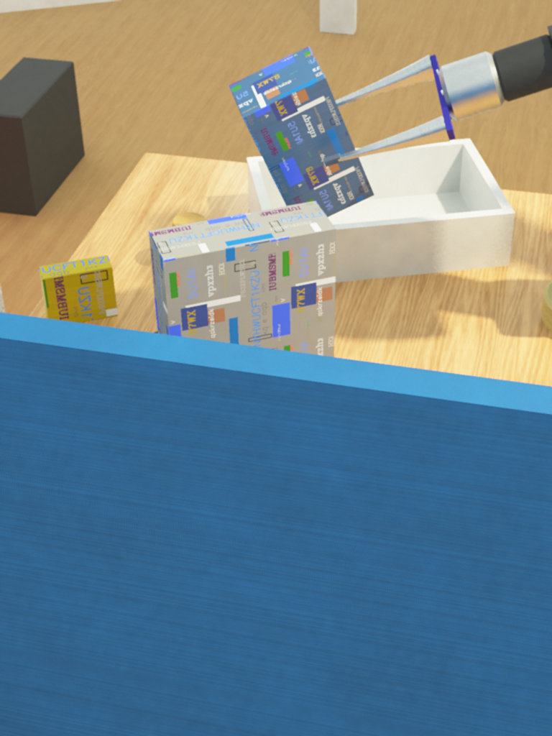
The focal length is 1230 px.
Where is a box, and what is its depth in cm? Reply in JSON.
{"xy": [249, 279], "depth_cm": 119.4}
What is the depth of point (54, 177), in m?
3.342
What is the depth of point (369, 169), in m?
1.637
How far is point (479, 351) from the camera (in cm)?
139.0
